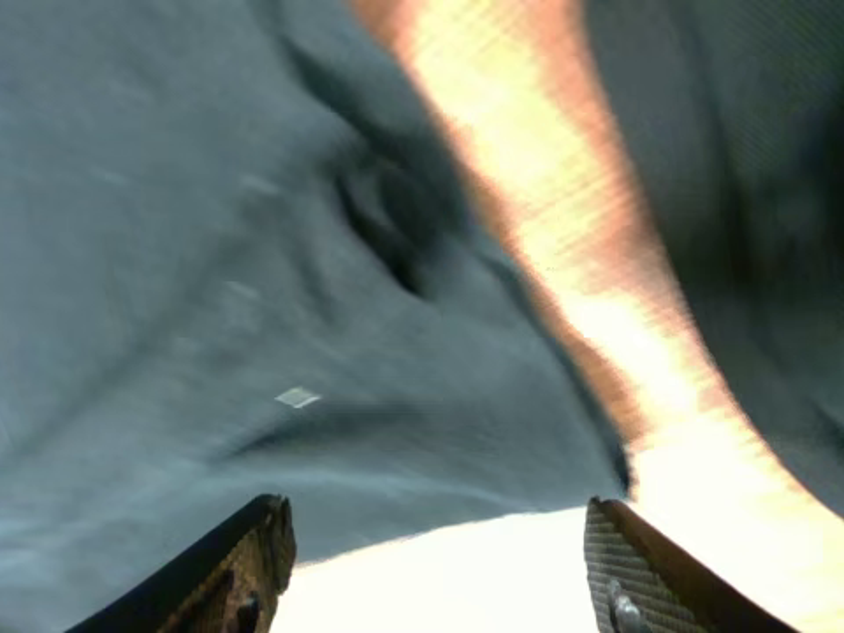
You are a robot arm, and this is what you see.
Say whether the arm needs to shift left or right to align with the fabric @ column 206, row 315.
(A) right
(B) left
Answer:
B
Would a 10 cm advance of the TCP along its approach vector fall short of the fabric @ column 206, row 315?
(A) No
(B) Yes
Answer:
A
